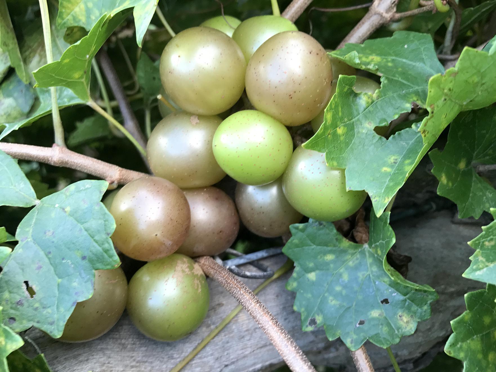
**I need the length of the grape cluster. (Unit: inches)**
3.8 inches

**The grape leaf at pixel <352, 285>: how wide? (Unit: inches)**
1.7 inches

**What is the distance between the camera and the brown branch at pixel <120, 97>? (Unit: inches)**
7.1 inches

